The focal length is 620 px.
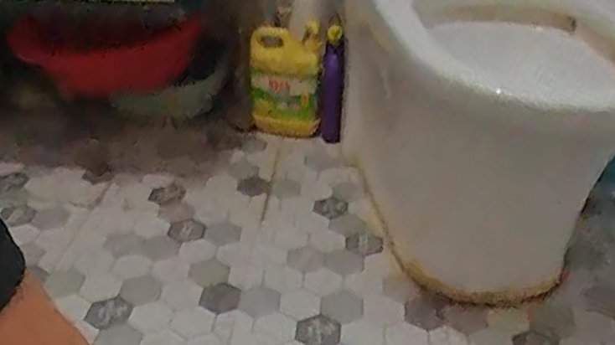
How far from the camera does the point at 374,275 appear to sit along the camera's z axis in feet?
3.252

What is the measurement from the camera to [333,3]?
4.044ft

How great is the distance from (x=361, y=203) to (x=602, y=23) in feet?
1.635

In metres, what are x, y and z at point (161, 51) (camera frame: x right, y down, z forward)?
(-0.319, -0.264, 1.360)

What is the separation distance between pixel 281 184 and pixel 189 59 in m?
0.365

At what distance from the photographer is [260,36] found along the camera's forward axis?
133.4cm

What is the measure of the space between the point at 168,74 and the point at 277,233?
51.6cm

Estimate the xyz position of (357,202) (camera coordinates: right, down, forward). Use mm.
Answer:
(92, 55, 1155)

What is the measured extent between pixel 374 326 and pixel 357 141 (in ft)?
1.544

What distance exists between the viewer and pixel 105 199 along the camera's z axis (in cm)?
115.1

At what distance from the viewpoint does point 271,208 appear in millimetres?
1138

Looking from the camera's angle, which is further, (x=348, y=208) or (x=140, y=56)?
(x=140, y=56)

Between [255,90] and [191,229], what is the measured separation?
0.380m

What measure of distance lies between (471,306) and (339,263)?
0.702 feet

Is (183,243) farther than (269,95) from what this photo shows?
No

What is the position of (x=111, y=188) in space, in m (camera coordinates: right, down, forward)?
(-0.374, 0.031, 1.191)

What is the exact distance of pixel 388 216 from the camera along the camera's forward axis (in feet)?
3.723

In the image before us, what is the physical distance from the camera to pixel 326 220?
110.1 cm

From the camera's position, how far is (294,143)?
128.1 cm

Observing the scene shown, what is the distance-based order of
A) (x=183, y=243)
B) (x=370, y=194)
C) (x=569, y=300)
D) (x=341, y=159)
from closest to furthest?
(x=569, y=300), (x=183, y=243), (x=370, y=194), (x=341, y=159)

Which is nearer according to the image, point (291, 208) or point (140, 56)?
point (291, 208)

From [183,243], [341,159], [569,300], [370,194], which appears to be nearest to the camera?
[569,300]

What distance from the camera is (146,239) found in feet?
3.449
